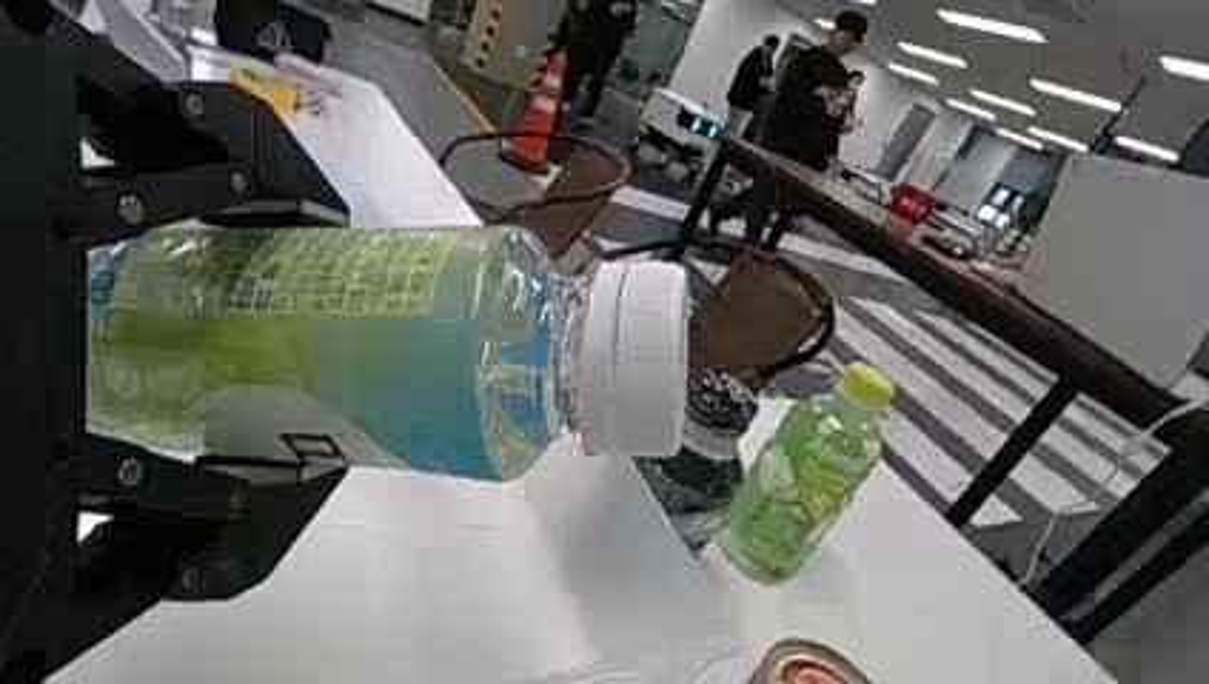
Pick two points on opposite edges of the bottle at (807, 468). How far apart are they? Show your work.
Physical size ≈ 5.7 cm
Opposite edges: (770, 443), (850, 498)
Size in pixels = √((850 - 770)² + (498 - 443)²) = 97 px
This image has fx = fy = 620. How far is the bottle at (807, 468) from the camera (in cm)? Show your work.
Distance from the camera = focal length · physical size / size in pixels = 620 · 5.7 / 97 = 36.4 cm
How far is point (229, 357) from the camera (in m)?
0.126
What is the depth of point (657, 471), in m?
0.315
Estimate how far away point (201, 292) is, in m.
0.129
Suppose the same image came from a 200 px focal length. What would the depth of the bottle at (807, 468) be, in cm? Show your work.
Distance from the camera = focal length · physical size / size in pixels = 200 · 5.7 / 97 = 11.8 cm
